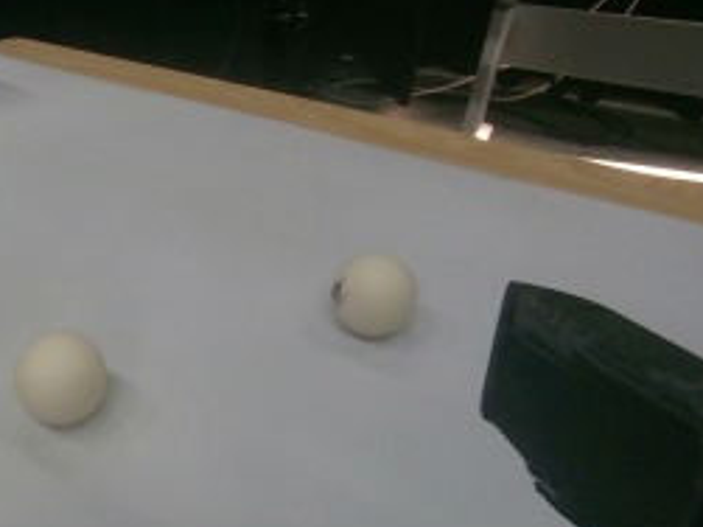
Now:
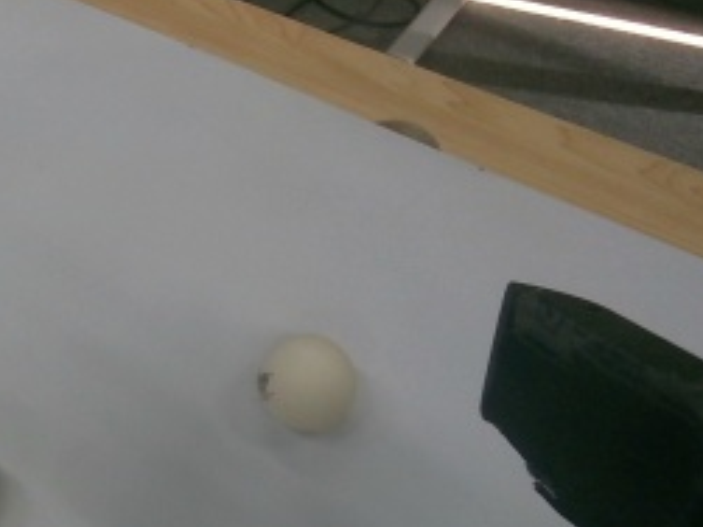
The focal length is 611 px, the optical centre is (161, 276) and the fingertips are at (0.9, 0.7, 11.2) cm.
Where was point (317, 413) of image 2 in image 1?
[381, 318]
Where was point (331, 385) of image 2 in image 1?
[395, 291]
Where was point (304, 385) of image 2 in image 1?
[371, 292]
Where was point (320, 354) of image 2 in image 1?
[385, 267]
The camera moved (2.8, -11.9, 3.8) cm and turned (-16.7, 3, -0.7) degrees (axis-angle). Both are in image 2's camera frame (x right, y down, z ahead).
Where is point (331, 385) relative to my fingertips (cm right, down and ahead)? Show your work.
Match in image 1: (395, 291)
Lens distortion: small
Corrected for the turn = (395, 291) rotated by (16.7, -3, 0.7) degrees = (367, 113)
Shift in y = 113 − 385 = -272 px
Pixels from centre = 113 − 276 = -163 px
Depth = (focal length × move down − pixels from centre × move ahead) / shift = (611 × (-11.9) − (-163) × 3.8) / (-272) = (-7270.9 − (-619.4)) / (-272) = -6651.5 / (-272) = 24.5 cm
Right of the camera = (x − centre x) × depth / focal length = (331 − 161) × 24.5 / 611 = 6.8 cm
Down from the camera = (y − centre y) × depth / focal length = (385 − 276) × 24.5 / 611 = 4.4 cm
Offset = (right, down, depth) − fingertips = (6.8, 4.4, 24.5) − (0.9, 0.7, 11.2) = (5.9, 3.7, 13.3) cm
Between the fingers? no
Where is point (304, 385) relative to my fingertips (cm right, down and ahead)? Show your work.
Match in image 1: (371, 292)
Lens distortion: small
Corrected for the turn = (371, 292) rotated by (16.7, -3, 0.7) degrees = (343, 114)
Shift in y = 114 − 385 = -271 px
Pixels from centre = 114 − 276 = -162 px
Depth = (focal length × move down − pixels from centre × move ahead) / shift = (611 × (-11.9) − (-162) × 3.8) / (-271) = (-7270.9 − (-615.6)) / (-271) = -6655.3 / (-271) = 24.6 cm
Right of the camera = (x − centre x) × depth / focal length = (304 − 161) × 24.6 / 611 = 5.8 cm
Down from the camera = (y − centre y) × depth / focal length = (385 − 276) × 24.6 / 611 = 4.4 cm
Offset = (right, down, depth) − fingertips = (5.8, 4.4, 24.6) − (0.9, 0.7, 11.2) = (4.9, 3.7, 13.4) cm
Between the fingers? no
